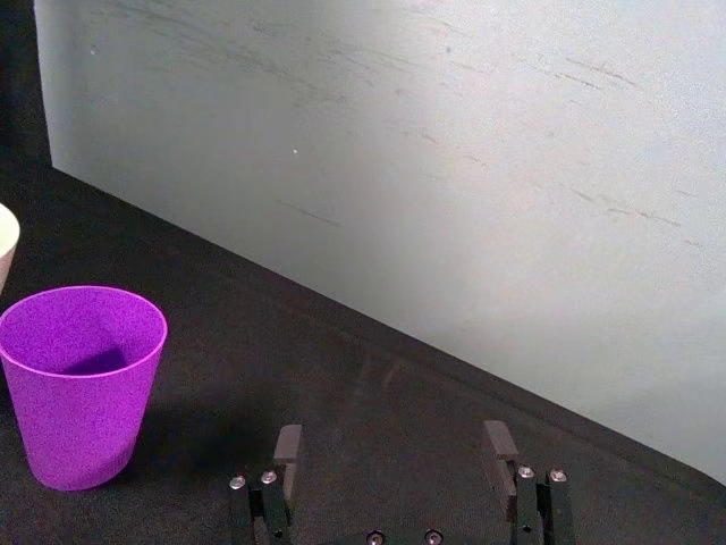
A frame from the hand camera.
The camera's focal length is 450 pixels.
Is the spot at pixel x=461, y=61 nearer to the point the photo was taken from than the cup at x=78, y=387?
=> No.
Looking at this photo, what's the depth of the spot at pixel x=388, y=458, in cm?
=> 30.4
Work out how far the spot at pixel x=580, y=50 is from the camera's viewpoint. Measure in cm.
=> 55.2
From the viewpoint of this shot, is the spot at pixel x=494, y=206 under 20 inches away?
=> No.
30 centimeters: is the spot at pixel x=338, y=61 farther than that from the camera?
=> Yes.
